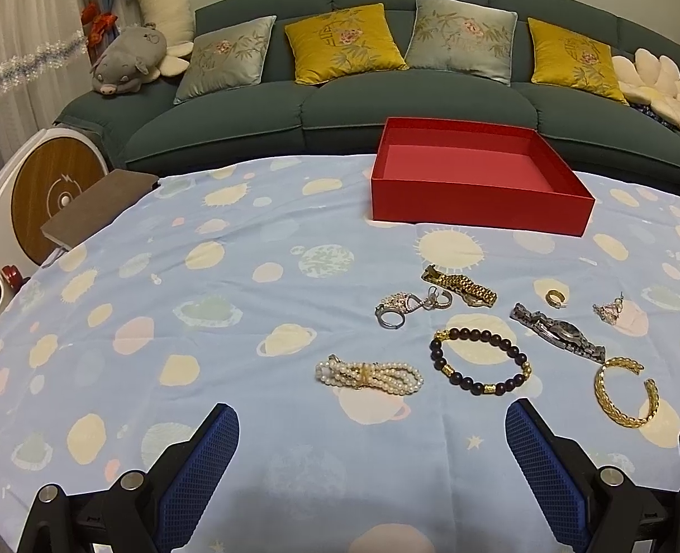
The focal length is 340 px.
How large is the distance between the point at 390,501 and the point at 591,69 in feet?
5.099

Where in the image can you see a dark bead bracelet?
[479, 360]

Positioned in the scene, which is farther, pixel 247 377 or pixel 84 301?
pixel 84 301

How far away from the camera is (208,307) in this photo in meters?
0.293

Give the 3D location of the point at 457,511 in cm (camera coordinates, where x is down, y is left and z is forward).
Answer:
(12.5, -6.1, 14.7)

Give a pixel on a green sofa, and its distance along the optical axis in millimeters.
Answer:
[318,109], 943 millimeters

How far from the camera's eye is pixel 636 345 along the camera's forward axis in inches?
8.02

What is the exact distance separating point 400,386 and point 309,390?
2.38 inches

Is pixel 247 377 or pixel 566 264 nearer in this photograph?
pixel 247 377

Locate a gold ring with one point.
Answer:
(556, 297)

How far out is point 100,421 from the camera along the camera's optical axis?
0.684 ft

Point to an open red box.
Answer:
(479, 183)

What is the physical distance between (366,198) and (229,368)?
25.3cm

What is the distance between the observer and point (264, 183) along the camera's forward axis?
1.540 ft

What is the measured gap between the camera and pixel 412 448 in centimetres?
18.1

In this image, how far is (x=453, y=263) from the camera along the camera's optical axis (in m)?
0.301

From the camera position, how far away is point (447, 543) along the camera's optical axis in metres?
0.134

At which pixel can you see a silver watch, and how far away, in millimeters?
[556, 329], 226 millimeters

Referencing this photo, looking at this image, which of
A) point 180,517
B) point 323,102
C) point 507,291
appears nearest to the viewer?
point 180,517

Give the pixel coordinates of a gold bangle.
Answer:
(623, 393)

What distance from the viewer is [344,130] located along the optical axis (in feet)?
3.093

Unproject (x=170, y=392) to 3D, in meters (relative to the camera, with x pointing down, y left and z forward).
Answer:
(0.082, 0.129, 0.226)

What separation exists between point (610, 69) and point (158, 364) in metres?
1.704
